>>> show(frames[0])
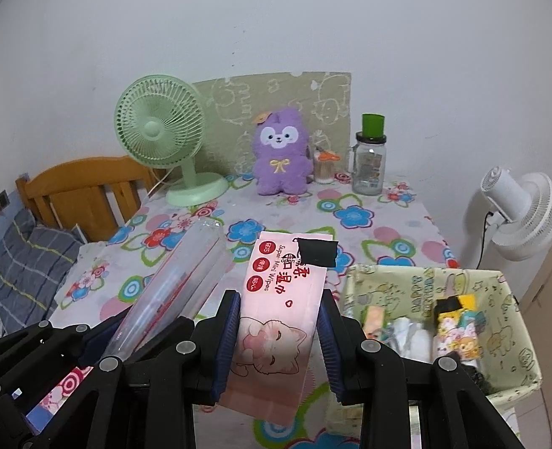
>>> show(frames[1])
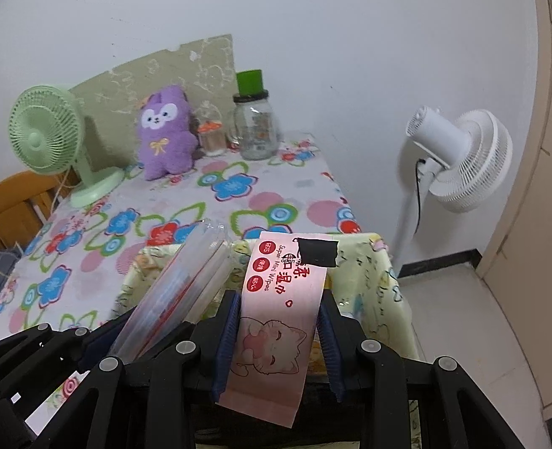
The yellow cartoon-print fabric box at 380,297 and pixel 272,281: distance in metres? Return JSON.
{"value_m": 0.083}
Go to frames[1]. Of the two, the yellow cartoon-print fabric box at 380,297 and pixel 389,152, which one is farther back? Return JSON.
{"value": "pixel 389,152"}
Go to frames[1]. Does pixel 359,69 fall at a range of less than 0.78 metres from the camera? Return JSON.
{"value": true}
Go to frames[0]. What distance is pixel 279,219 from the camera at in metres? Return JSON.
{"value_m": 0.526}
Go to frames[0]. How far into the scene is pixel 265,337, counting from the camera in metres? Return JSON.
{"value_m": 0.104}
